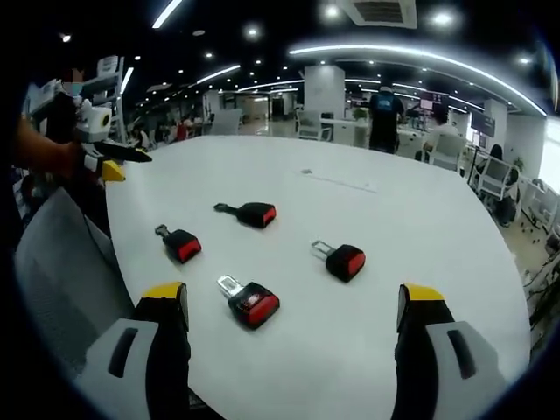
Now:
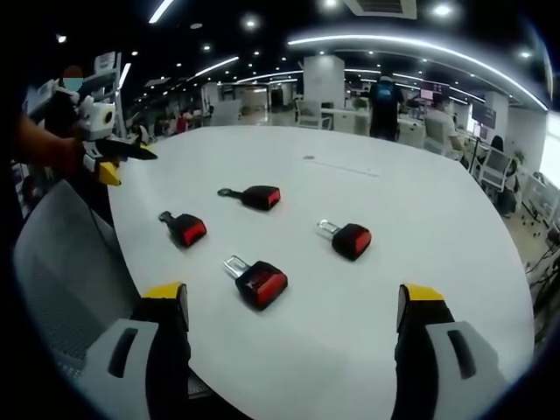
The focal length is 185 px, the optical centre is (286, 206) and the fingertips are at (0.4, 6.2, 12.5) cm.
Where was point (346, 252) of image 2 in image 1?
[340, 274]
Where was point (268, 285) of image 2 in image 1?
[260, 307]
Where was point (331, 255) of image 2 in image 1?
[324, 277]
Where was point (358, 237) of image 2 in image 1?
[351, 259]
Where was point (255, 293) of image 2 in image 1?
[248, 313]
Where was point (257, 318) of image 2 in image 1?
[250, 337]
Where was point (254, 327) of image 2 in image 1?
[247, 345]
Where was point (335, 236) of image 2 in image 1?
[329, 257]
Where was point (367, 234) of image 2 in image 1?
[361, 255]
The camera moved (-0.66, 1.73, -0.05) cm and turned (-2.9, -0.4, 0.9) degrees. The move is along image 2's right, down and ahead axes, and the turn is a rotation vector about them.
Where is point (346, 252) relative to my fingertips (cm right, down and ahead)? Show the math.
Match in image 1: (340, 274)
Lens distortion: too large to triangulate
Estimated depth ≈ 24.9 cm
Right of the camera ≈ 8.7 cm
Down from the camera ≈ 6.6 cm
From the fingertips = (right, down, depth) - fingertips = (8.7, 6.6, 24.9) - (0.4, 6.2, 12.5) = (8.3, 0.4, 12.4) cm
Between the fingers? no
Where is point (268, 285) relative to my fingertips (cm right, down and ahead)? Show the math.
Match in image 1: (260, 307)
Lens distortion: too large to triangulate
Estimated depth ≈ 19.2 cm
Right of the camera ≈ -2.0 cm
Down from the camera ≈ 8.8 cm
From the fingertips = (right, down, depth) - fingertips = (-2.0, 8.8, 19.2) - (0.4, 6.2, 12.5) = (-2.4, 2.6, 6.7) cm
Between the fingers? no
